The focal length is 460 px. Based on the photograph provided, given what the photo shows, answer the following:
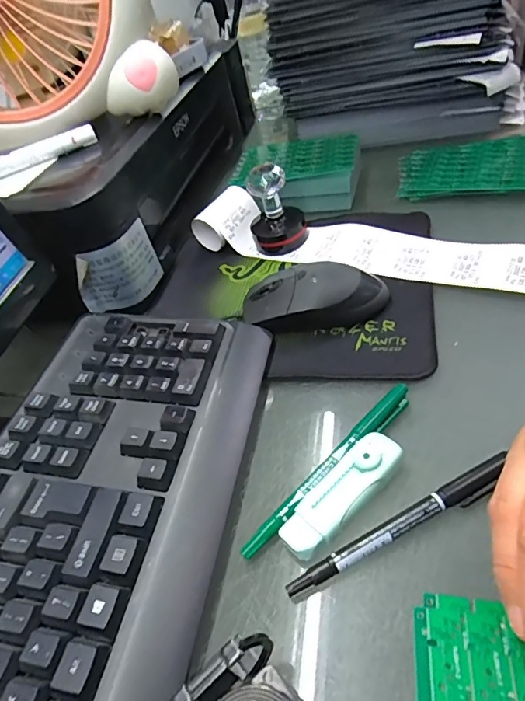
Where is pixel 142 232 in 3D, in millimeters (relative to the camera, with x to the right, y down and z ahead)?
(-107, -105, 412)

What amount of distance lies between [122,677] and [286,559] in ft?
0.304

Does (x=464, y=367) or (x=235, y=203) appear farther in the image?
(x=235, y=203)

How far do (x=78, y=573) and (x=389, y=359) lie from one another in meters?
0.232

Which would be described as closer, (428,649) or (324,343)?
(428,649)

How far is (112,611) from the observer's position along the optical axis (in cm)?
21.9

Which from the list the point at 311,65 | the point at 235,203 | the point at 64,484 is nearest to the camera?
the point at 64,484

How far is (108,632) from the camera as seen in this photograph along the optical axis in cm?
21.4

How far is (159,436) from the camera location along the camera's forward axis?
28.4cm

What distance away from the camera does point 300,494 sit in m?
0.261

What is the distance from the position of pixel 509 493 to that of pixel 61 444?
247 millimetres

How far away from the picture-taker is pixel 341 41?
20.03 inches

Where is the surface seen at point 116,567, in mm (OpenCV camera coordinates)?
(-73, 108, 230)

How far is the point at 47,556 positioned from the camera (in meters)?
0.239

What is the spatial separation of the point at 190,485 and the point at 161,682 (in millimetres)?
94

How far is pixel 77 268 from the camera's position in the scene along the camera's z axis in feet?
1.262

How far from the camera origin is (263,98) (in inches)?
32.03

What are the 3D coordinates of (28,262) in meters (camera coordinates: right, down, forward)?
(-0.182, -0.068, 0.358)

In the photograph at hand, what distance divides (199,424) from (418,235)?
265mm

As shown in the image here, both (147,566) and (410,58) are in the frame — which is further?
(410,58)

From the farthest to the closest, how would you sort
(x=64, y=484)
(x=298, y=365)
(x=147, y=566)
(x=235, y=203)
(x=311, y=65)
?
(x=311, y=65), (x=235, y=203), (x=298, y=365), (x=64, y=484), (x=147, y=566)

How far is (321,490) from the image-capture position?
0.828 feet

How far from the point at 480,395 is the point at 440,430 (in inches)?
1.54
